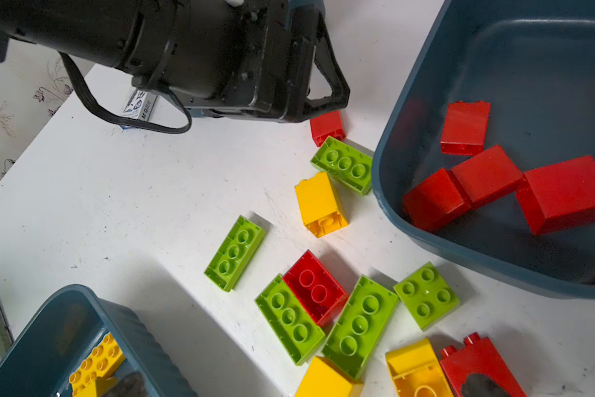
Where should a robot be, left or right of the yellow lego located at (423,389), to push it away from the side edge of the picture it's nearest?
a: right
b: left
Answer: a
Taking horizontal pixel position as a number rising toward the right, does the yellow lego located at (423,389) score higher than the yellow brick located at (319,207)?
a: yes
b: no
Answer: a
